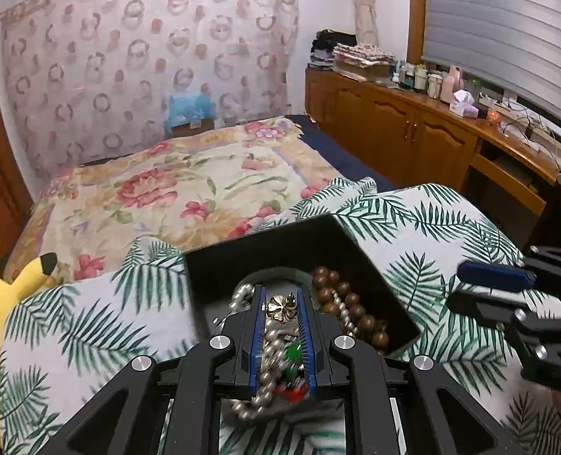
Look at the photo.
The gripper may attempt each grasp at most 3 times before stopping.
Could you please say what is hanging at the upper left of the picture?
A patterned curtain
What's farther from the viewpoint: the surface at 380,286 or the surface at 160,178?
The surface at 160,178
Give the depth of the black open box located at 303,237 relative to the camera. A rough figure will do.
22 centimeters
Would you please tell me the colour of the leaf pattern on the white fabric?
The leaf pattern is green.
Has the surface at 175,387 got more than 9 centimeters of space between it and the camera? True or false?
False
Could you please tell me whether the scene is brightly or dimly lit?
The scene is brightly lit.
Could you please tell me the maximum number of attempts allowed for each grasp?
3 attempts
